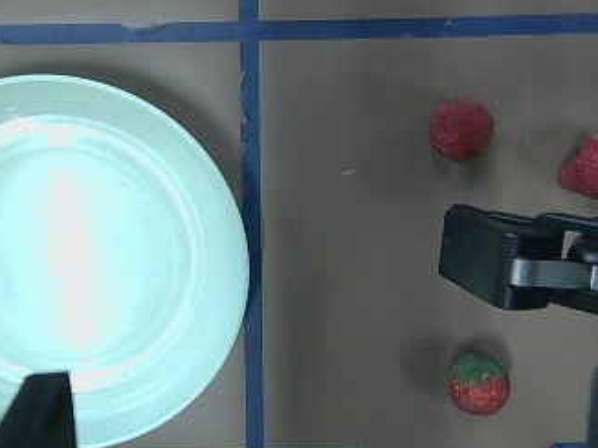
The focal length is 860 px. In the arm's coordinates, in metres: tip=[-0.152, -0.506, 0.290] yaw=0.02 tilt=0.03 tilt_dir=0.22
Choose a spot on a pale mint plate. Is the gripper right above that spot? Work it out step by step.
Pale mint plate: pixel (46, 226)
Where the gripper would land: (286, 149)
Error right in the image ≈ -0.125 m
Error up in the image ≈ -0.038 m
Image right, in the arm's axes = (cos(yaw), sin(yaw)) = (cos(0.02), sin(0.02)) = (1.000, 0.020)
Image up, in the arm's axes = (-sin(yaw), cos(yaw)) = (-0.020, 1.000)
Move = error right * image right + error up * image up = -0.125 * (1.000, 0.020) + (-0.038) * (-0.020, 1.000) = (-0.124, -0.041) m
Target = tip + move = (-0.152, -0.506) + (-0.124, -0.041) = (-0.276, -0.547) m
Length of the move = sqrt((-0.124)^2 + (-0.041)^2) = 0.131 m
Lined up (within 0.02 m)? 0.131 >= 0.02, so no
